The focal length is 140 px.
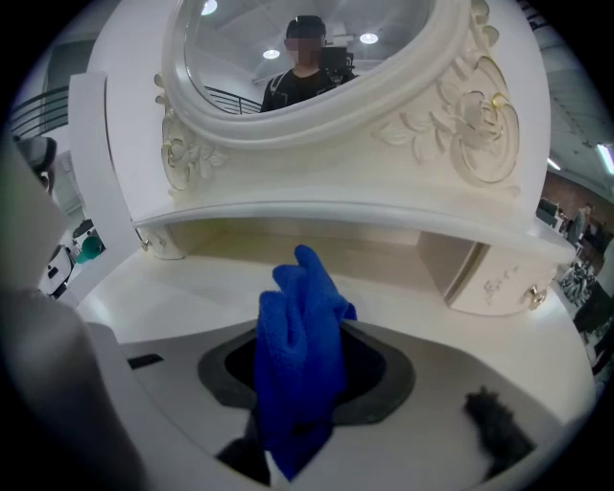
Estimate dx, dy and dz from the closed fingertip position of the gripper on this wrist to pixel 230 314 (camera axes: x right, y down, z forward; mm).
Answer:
(-71, 14, 21)

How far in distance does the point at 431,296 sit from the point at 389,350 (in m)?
0.111

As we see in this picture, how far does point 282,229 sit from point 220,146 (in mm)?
179

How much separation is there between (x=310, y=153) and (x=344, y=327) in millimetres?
193

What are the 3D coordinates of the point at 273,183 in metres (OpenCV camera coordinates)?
(-0.052, -0.097, 0.206)

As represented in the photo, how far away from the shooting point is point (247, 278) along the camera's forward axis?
16.8cm

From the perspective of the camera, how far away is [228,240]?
0.835 ft

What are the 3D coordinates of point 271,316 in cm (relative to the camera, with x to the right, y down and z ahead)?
(-1.8, 3.4, 6.5)

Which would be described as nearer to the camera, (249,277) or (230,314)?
(230,314)

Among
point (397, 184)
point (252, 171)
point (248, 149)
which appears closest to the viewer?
point (397, 184)

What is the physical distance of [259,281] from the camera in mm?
163

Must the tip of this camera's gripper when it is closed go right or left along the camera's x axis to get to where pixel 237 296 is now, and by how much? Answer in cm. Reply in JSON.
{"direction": "left", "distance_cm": 7.2}

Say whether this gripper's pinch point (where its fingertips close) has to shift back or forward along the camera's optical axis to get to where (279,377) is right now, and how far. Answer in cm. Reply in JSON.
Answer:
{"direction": "back", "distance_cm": 5.5}

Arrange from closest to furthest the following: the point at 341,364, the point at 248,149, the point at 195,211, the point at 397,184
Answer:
1. the point at 341,364
2. the point at 195,211
3. the point at 397,184
4. the point at 248,149

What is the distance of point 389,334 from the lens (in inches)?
2.52

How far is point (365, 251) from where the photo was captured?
0.188 metres

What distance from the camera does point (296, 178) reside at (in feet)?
0.633

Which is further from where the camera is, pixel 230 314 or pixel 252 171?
pixel 252 171

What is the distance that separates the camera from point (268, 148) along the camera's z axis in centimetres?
17.0

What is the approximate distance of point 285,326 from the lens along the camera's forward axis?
0.212 feet

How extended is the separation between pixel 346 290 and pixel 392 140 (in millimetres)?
180

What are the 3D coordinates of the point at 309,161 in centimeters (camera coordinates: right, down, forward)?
(0.1, -11.4, 17.5)

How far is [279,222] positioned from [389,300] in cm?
19.8

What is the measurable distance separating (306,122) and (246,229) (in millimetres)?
212

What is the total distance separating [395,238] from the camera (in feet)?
0.630

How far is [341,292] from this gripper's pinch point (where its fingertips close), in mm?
53

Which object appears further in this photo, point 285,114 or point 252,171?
point 252,171
